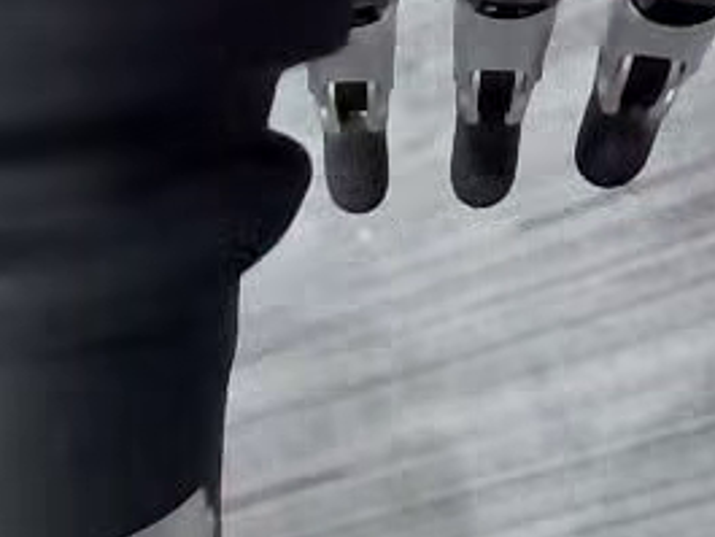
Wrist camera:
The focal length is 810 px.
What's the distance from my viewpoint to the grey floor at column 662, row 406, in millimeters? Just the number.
543
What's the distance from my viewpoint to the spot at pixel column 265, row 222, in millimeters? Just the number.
68
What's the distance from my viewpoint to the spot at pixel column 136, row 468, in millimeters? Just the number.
70
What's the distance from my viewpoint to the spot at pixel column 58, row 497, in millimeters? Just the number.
67
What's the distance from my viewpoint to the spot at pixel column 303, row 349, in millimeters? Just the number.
634
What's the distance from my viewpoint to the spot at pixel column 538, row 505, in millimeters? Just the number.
545
